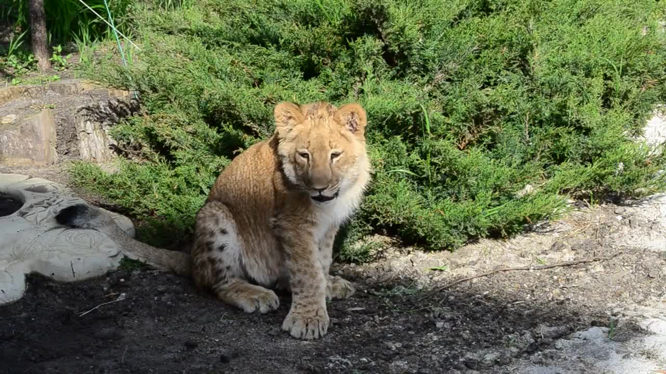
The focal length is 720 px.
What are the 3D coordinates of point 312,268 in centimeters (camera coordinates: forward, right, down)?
(505, -14, 57)

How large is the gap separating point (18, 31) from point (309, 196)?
6839mm

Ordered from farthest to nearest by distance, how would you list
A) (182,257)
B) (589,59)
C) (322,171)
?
(589,59) > (182,257) > (322,171)

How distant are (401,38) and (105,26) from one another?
17.4ft

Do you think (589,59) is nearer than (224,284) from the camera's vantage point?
No

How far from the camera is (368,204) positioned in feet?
19.9

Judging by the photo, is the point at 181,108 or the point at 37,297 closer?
the point at 37,297

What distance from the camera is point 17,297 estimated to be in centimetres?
516

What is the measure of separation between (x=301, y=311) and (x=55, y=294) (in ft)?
6.04

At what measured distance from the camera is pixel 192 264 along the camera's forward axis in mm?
5469

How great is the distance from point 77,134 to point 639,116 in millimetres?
5688

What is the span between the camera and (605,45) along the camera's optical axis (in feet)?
23.0

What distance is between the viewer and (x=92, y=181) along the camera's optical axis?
22.7ft

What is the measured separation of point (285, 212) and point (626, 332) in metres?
2.43

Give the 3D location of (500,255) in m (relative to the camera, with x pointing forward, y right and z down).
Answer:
(6.05, 1.40, 0.57)

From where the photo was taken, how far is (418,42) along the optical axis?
21.5 ft

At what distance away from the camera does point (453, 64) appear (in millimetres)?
6566

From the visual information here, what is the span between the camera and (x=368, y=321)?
16.8 feet

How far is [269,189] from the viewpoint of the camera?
17.4ft

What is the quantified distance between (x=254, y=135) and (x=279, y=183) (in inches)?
61.5

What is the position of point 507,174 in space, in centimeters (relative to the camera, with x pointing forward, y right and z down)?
(604, 145, -11)

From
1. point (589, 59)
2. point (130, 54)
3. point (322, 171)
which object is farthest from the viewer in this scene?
point (130, 54)

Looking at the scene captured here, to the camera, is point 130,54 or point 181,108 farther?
point 130,54
